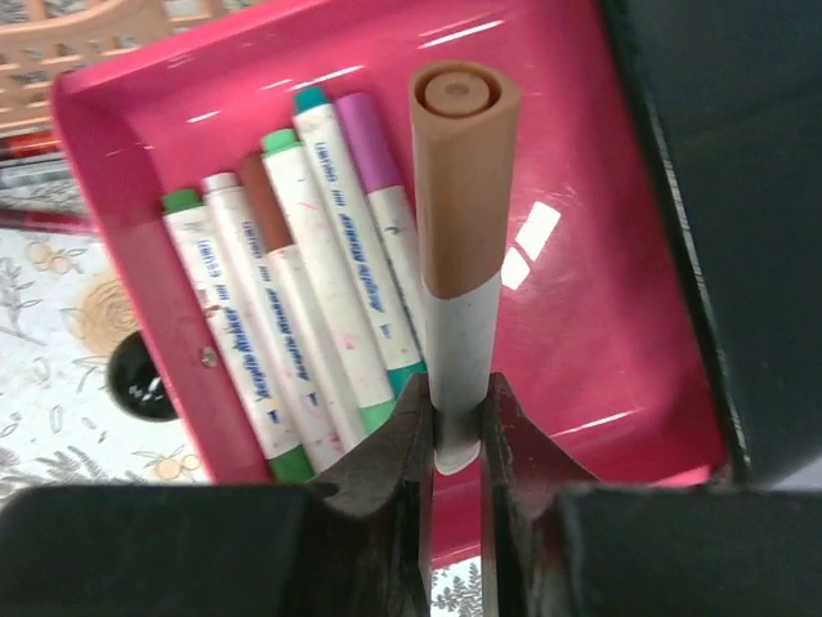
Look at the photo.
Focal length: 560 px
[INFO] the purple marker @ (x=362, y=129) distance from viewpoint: 6.7 in
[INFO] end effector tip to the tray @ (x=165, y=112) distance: 4.9 in
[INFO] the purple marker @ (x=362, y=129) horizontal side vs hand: left
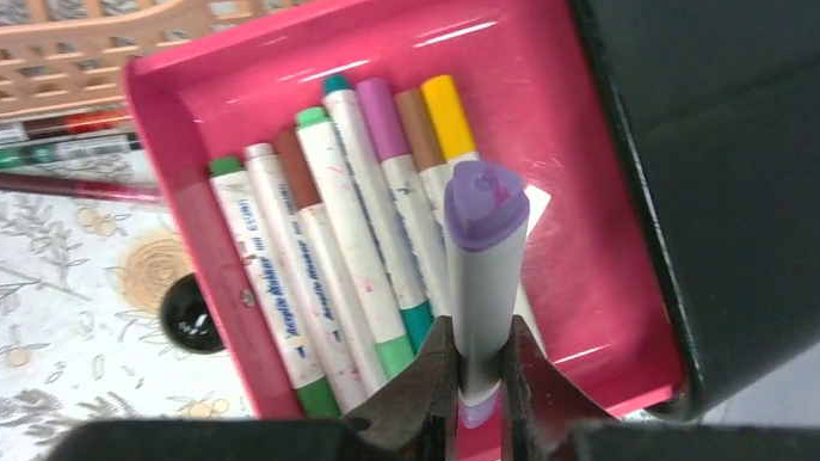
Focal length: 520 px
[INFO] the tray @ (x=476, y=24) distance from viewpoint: 7.8 in
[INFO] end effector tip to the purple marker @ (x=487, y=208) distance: 3.3 in
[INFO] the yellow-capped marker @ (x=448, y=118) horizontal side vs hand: left
